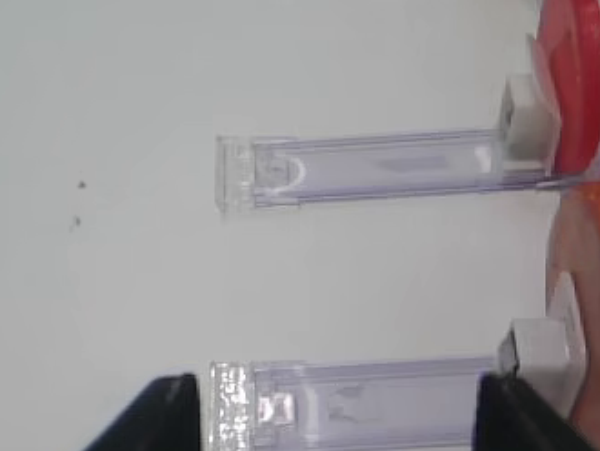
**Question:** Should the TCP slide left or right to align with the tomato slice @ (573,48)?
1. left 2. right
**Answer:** 2

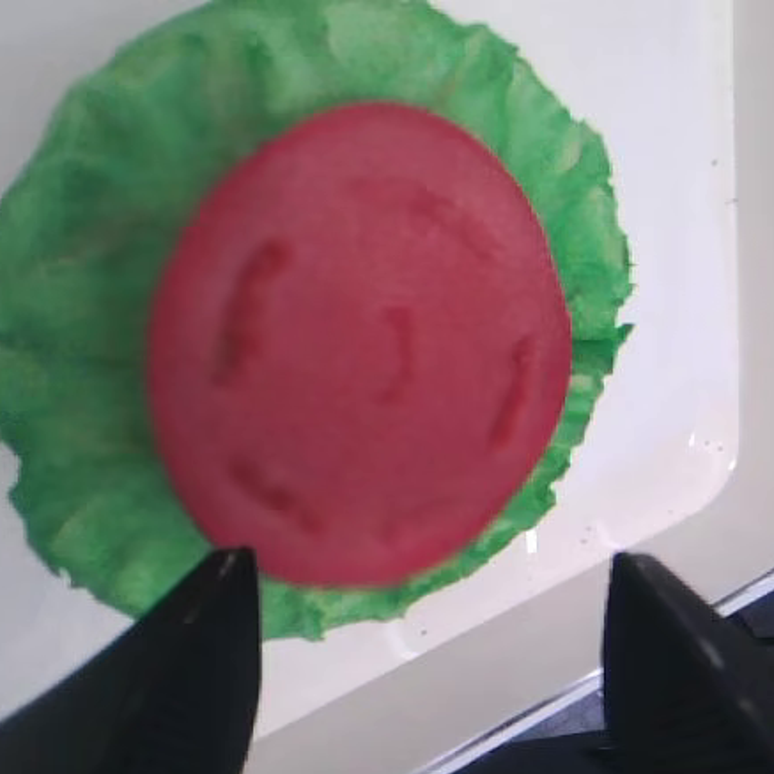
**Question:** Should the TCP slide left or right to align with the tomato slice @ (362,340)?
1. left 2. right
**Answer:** 1

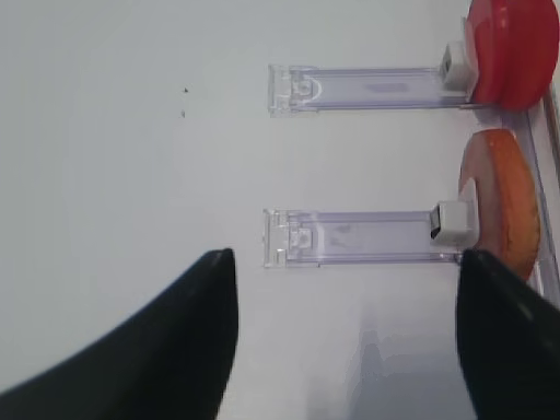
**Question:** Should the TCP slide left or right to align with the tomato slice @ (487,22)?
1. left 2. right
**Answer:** 2

